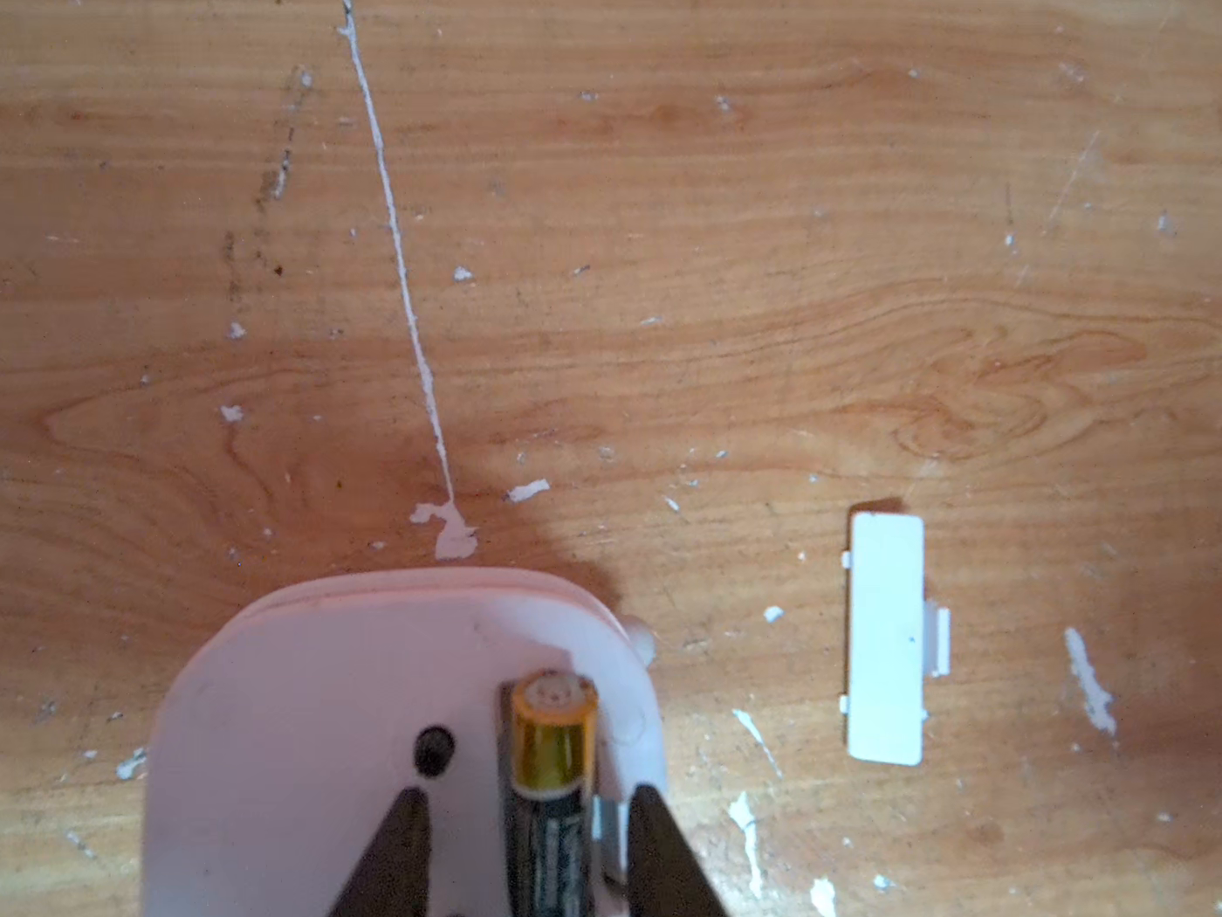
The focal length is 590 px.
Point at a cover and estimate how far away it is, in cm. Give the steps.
Location: (885, 638)
Endpoints: (847, 636), (950, 638)
Size in pixels = √((950 − 847)² + (638 − 636)²) = 103 px
Real size ≈ 2.4 cm
Depth = focal length × real size ÷ size in pixels = 590 × 2.4 ÷ 103 = 13.7 cm
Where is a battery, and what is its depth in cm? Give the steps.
Location: (550, 797)
Endpoints: (509, 823), (589, 825)
Size in pixels = √((589 − 509)² + (825 − 823)²) = 80 px
Real size ≈ 1.2 cm
Depth = focal length × real size ÷ size in pixels = 590 × 1.2 ÷ 80 = 8.8 cm
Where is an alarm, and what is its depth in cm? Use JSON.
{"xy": [315, 752], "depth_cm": 9.5}
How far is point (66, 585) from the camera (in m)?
0.128
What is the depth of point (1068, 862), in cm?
15.2
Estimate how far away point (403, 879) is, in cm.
7.6
